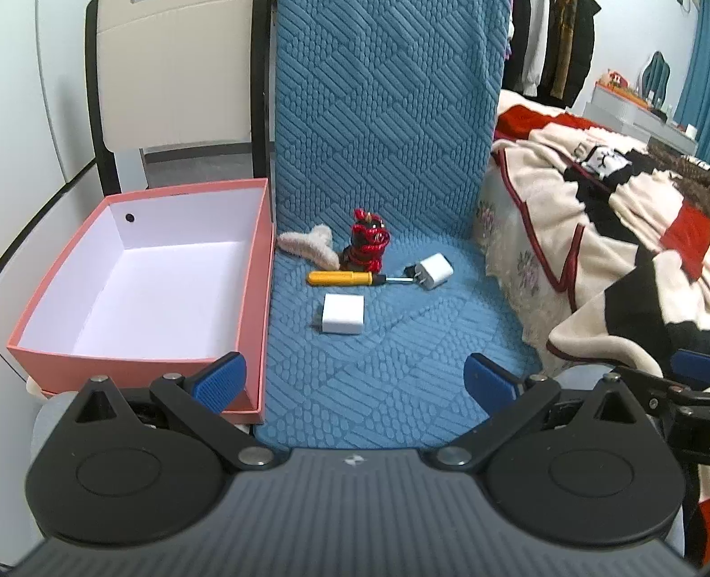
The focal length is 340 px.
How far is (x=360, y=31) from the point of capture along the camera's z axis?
38.7 centimetres

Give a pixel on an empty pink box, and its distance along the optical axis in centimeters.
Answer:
(145, 283), 48.3 centimeters

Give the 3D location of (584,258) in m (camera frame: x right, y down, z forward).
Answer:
(0.286, -0.035, 0.348)

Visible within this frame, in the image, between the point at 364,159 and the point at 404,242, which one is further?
the point at 404,242

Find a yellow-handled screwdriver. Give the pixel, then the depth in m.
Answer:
[341,277], 0.501 m

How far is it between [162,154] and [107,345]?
186.0cm

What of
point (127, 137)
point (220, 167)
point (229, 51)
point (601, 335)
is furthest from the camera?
point (220, 167)

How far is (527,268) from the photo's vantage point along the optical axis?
45.7 cm

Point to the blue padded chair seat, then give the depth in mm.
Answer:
[401,355], 421 mm

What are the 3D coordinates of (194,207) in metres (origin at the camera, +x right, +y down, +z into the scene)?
(-0.271, -0.134, 0.512)

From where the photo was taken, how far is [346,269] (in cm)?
53.3

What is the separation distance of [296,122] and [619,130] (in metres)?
2.307

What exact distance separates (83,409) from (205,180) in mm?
1837

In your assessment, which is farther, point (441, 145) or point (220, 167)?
point (220, 167)

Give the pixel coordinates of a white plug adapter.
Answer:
(434, 271)

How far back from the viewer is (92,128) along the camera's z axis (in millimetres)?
424

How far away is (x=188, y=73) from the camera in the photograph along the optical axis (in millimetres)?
404

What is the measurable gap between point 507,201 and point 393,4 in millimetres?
369

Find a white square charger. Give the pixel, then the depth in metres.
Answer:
[342, 313], 0.432 metres

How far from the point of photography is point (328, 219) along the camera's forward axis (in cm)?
56.7

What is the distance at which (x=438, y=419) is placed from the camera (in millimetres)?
357

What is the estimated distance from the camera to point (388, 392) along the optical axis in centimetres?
38.2
